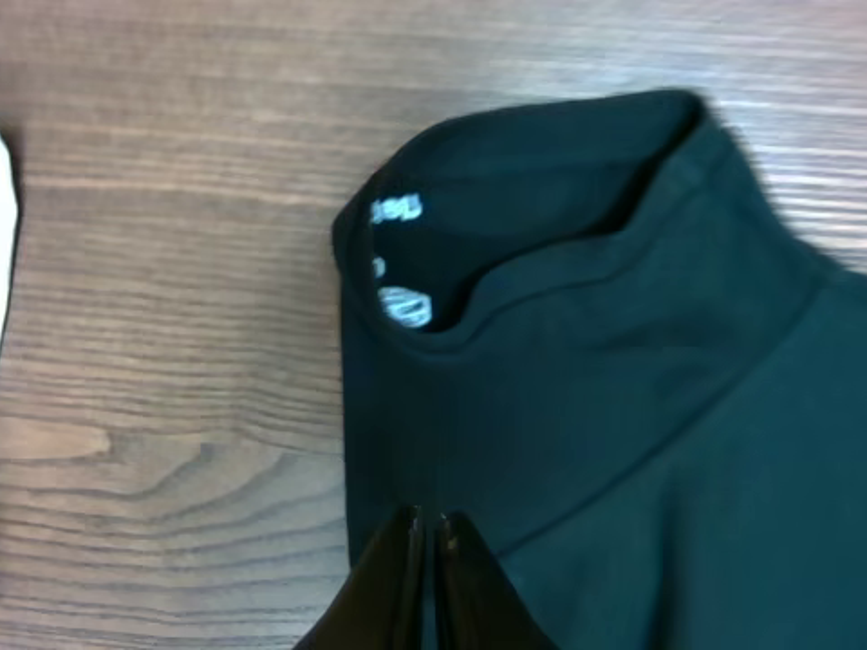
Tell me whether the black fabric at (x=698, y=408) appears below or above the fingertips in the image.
Above.
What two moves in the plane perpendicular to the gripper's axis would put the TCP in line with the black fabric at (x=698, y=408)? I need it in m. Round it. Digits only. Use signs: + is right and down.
(+0.09, +0.04)
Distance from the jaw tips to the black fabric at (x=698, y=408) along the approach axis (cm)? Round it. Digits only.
10
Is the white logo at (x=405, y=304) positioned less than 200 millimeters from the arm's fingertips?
Yep.
